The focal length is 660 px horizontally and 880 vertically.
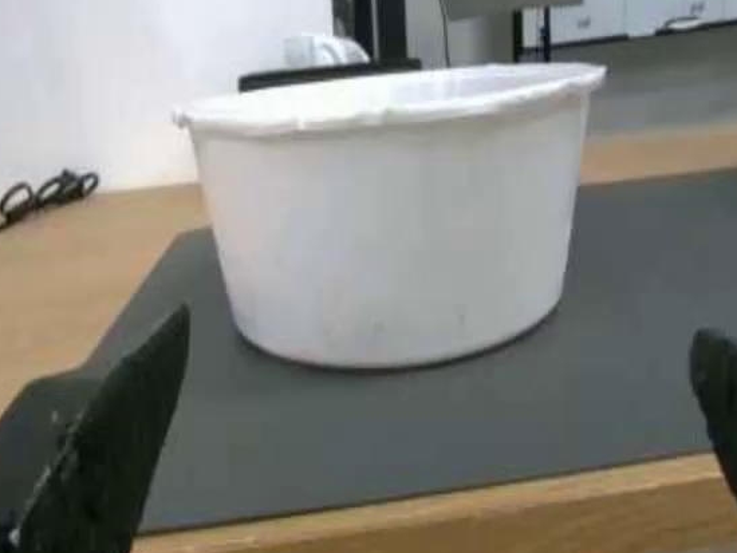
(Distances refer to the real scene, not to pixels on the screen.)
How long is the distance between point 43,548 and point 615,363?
26.7 cm

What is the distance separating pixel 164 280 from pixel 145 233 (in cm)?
15.8

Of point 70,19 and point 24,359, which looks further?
point 70,19

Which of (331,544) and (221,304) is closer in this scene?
(331,544)

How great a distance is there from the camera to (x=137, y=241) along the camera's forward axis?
58.8 centimetres

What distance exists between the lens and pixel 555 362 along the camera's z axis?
0.993 feet

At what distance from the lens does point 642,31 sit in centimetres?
285.7

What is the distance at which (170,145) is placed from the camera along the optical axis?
831 millimetres

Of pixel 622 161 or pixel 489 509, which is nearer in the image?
pixel 489 509

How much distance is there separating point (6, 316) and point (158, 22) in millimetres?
441

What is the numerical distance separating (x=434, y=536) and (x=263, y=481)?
0.067 m

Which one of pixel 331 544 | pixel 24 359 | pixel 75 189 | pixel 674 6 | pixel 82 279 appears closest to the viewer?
pixel 331 544

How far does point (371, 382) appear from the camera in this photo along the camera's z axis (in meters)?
0.304

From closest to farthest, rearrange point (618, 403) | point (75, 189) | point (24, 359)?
point (618, 403) → point (24, 359) → point (75, 189)

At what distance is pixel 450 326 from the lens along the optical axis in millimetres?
300

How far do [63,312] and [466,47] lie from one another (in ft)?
8.703

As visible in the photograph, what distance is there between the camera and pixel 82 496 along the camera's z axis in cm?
9.0

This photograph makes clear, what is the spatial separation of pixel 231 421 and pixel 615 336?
188 mm

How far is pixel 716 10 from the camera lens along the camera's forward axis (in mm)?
2880

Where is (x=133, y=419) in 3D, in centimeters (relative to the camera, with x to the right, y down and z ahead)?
(-3.8, 1.8, 10.6)

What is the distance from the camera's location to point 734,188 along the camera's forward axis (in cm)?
56.0

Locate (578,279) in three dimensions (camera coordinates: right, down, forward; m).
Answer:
(0.128, 0.002, 0.393)

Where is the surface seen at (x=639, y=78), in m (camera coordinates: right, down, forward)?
(1.269, -0.690, 3.060)
